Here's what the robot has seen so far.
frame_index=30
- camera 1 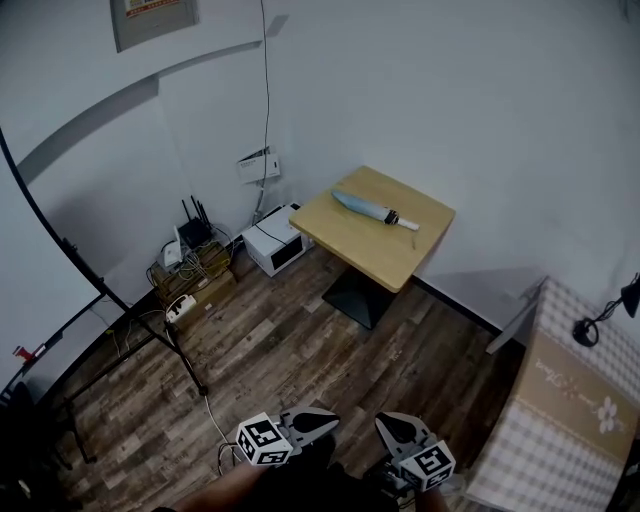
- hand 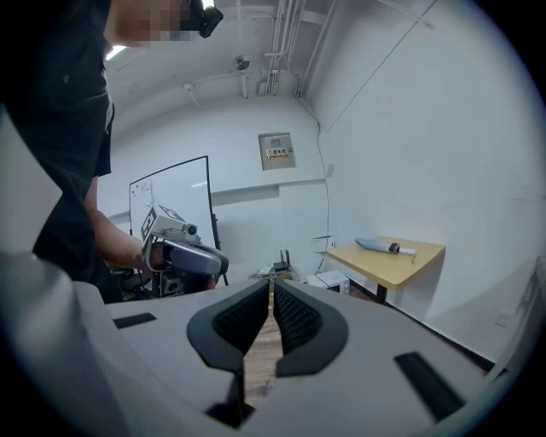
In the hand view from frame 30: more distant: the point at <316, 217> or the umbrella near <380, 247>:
The point at <316, 217>.
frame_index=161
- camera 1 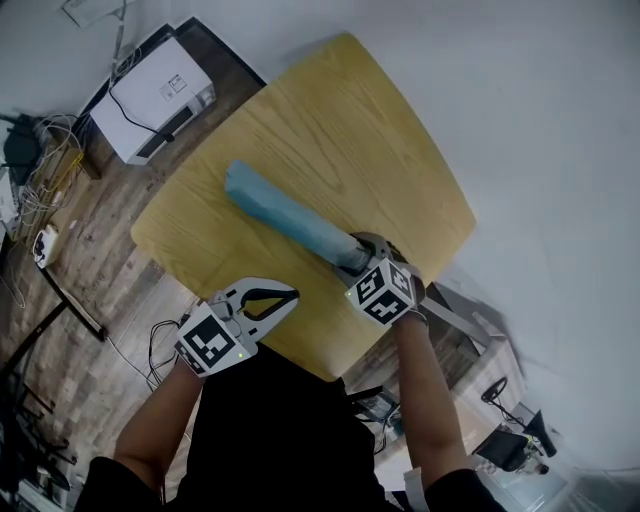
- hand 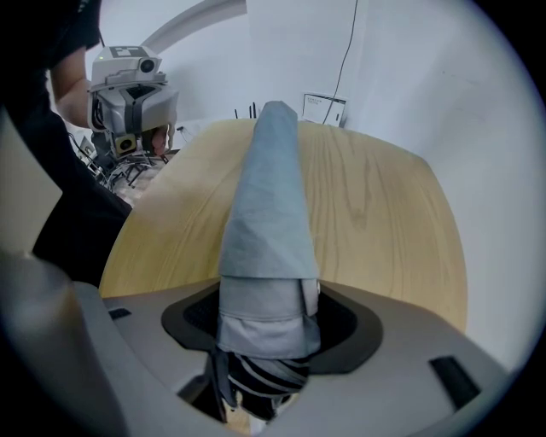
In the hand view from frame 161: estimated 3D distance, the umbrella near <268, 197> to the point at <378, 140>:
1.1 ft.
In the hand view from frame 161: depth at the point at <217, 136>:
0.8 ft.
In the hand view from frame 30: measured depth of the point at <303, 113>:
5.5 ft.
